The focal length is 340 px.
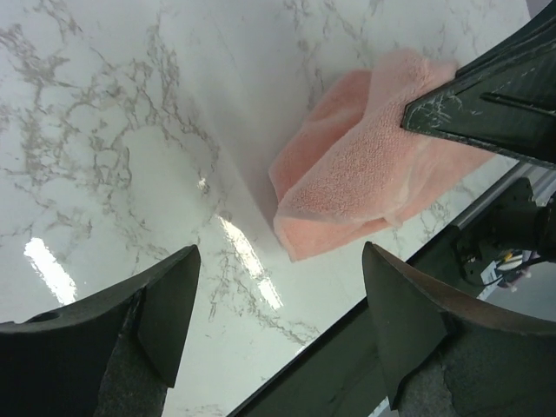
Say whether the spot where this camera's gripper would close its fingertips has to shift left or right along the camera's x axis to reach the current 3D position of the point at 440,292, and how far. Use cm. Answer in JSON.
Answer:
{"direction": "right", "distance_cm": 4.5}

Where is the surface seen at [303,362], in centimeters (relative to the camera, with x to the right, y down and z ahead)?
(2.2, 16.3, 36.0)

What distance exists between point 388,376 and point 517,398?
6.4cm

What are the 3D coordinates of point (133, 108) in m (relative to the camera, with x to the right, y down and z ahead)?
(-0.124, -0.084, 0.279)

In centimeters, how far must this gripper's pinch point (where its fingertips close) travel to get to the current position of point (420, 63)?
11.7

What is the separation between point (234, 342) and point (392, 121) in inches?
9.90

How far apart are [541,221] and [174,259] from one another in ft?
1.58

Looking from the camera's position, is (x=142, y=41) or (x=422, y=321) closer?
(x=422, y=321)

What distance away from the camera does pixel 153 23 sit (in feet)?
0.93

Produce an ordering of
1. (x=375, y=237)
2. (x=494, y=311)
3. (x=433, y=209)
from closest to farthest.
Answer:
(x=494, y=311)
(x=375, y=237)
(x=433, y=209)

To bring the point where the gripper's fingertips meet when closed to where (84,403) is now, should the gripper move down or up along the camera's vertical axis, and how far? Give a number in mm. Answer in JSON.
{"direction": "down", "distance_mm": 21}

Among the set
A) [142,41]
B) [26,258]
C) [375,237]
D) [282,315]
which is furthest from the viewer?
[375,237]

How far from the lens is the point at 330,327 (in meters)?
0.38

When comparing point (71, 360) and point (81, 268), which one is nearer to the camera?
point (71, 360)

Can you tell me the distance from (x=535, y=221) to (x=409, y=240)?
17.0 cm

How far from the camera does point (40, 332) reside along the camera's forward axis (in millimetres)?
54

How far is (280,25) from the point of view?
33.8 centimetres

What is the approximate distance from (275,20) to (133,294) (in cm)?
32.6

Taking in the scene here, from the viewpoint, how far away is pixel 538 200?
56.1 centimetres

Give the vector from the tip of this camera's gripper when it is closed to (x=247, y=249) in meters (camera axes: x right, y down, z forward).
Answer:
(-0.033, 0.020, 0.179)

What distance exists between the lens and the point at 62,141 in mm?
257

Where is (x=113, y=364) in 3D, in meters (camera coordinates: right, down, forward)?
(-0.038, 0.035, 0.075)

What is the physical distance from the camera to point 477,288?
1.599 ft

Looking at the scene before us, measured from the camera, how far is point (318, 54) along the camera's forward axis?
0.36 meters

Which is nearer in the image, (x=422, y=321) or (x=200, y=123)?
(x=422, y=321)

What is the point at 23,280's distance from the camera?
0.25 m

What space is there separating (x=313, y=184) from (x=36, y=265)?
21.6 centimetres
